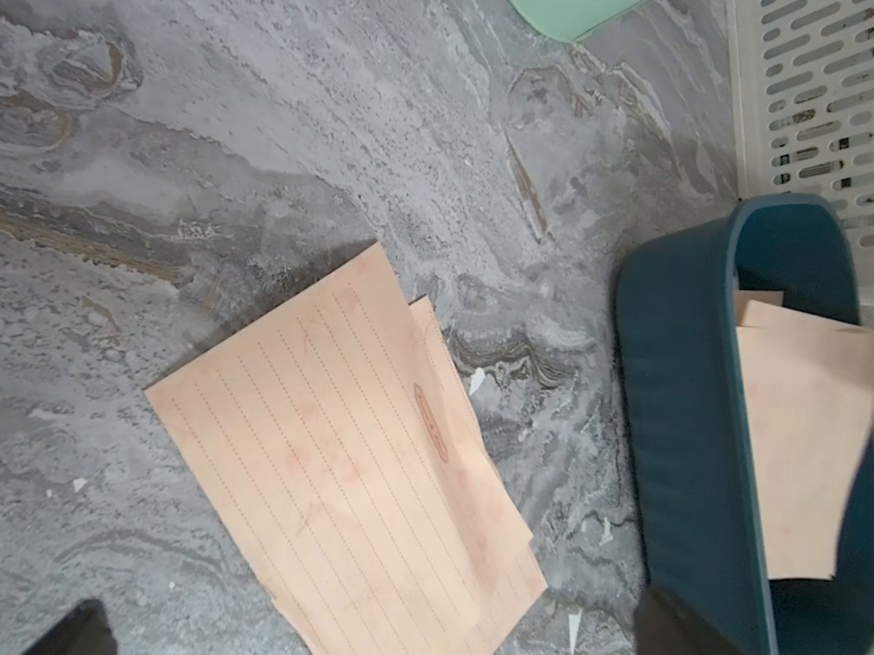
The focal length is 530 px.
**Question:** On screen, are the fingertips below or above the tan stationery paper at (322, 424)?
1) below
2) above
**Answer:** 1

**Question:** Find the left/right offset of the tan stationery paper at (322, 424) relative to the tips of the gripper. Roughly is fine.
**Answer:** 2 cm left

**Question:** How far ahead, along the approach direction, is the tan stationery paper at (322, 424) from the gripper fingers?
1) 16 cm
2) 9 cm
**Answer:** 2

